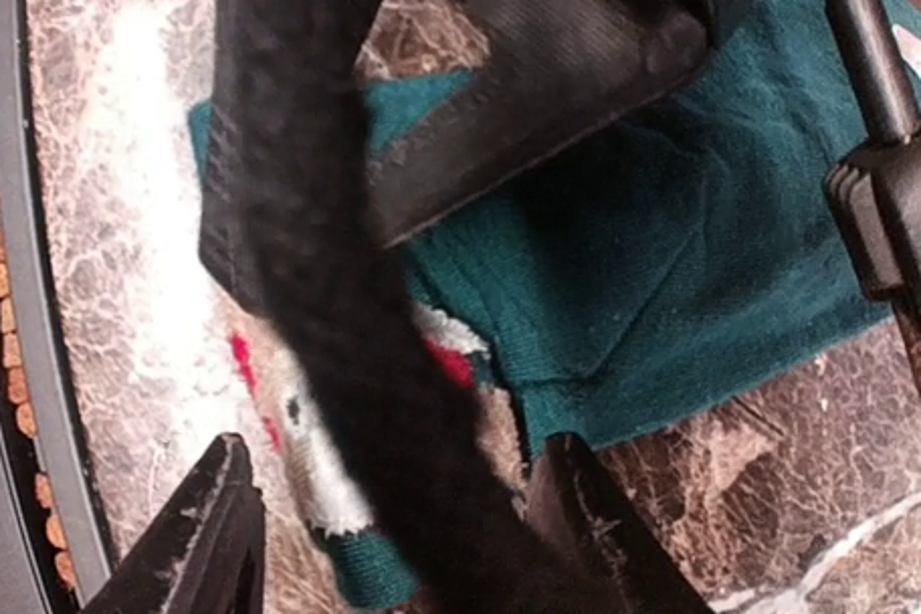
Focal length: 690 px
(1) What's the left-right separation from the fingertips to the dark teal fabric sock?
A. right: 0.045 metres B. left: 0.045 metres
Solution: A
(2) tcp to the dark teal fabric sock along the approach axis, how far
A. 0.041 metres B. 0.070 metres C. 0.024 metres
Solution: A
